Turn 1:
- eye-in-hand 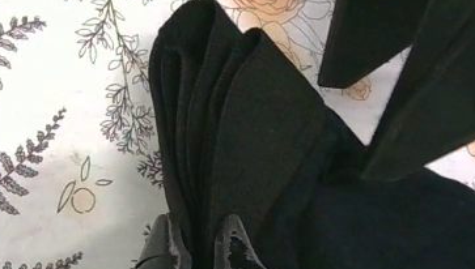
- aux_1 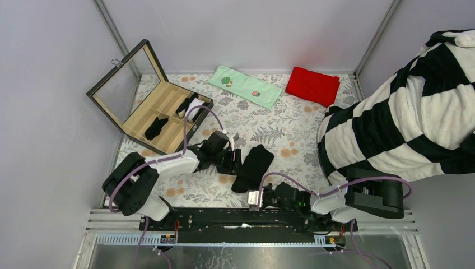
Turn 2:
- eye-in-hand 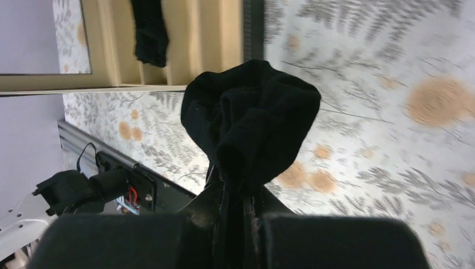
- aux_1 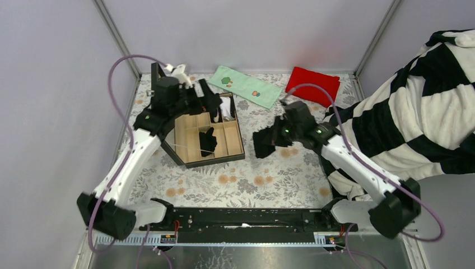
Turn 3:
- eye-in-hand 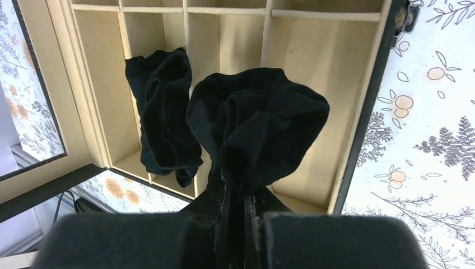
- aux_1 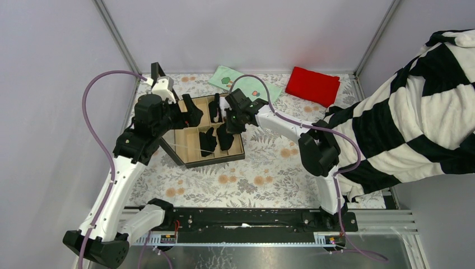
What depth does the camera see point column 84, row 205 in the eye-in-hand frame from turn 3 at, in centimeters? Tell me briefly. Roughly 45.0 cm.
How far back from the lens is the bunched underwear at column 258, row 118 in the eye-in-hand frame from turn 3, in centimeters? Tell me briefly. Around 9.4 cm.
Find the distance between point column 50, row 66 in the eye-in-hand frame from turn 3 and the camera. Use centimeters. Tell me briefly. About 22.4 cm from the camera.
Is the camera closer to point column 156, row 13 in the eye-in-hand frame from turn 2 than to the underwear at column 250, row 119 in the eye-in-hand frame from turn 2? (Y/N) N
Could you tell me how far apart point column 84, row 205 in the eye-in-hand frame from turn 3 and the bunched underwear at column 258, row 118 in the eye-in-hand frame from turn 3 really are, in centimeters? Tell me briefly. Roughly 48.4 cm.
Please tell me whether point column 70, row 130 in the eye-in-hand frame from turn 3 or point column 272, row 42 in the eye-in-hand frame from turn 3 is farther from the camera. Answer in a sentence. The more distant is point column 70, row 130 in the eye-in-hand frame from turn 3.
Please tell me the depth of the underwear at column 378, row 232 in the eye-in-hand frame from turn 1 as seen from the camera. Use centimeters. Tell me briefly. Maybe 20.6 cm.
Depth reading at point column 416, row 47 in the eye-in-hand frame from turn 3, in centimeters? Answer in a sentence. I'd estimate 15.1 cm.
